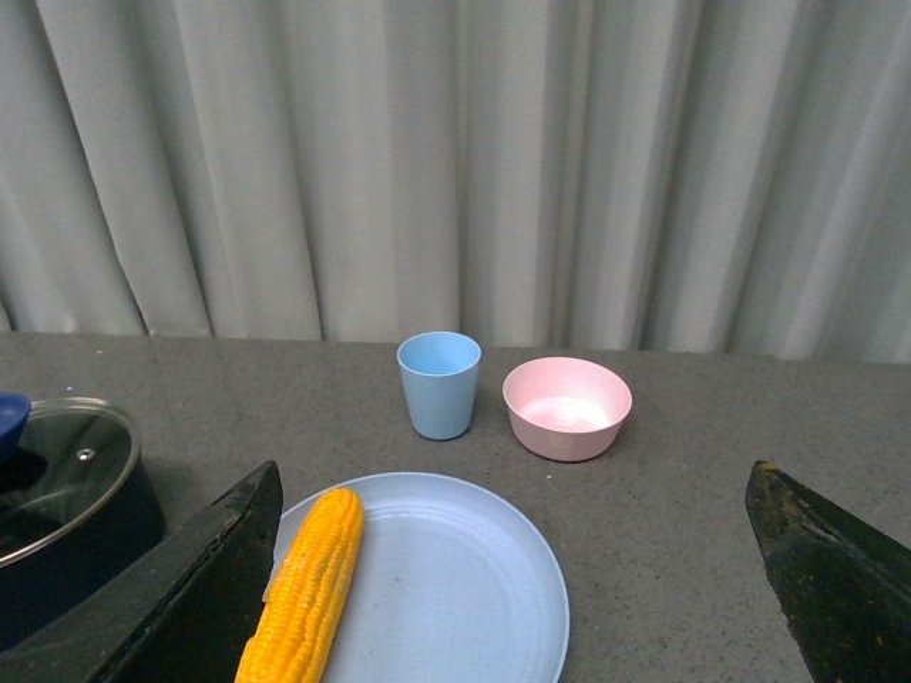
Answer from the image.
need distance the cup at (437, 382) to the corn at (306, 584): 8.0 inches.
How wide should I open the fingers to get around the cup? 2.6 inches.
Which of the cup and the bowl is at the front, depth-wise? The cup.
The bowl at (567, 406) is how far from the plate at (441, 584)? 9.5 inches.
